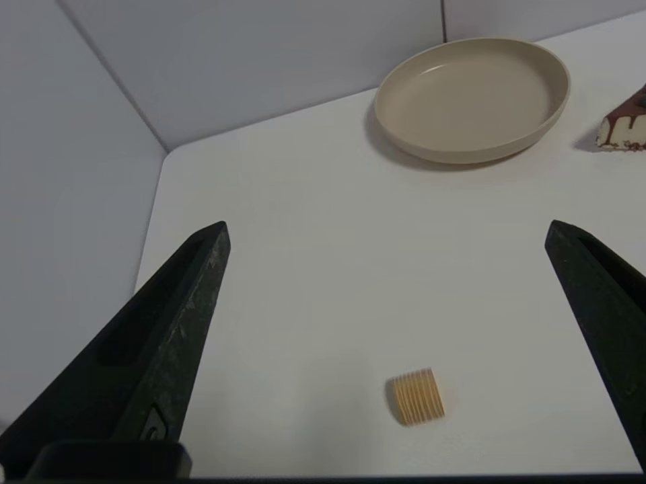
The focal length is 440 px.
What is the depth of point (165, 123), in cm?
57.5
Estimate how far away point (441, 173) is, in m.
0.445
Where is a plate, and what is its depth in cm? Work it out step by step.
Position in the image: (470, 99)
Endpoints: (374, 105), (567, 96)
Span in the image = √((567 − 374)² + (105 − 96)²) = 193 px
True span ≈ 20.5 cm
Distance from the camera = focal length × true span ÷ span in the image = 440 × 20.5 ÷ 193 = 46.7 cm
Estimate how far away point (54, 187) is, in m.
0.390
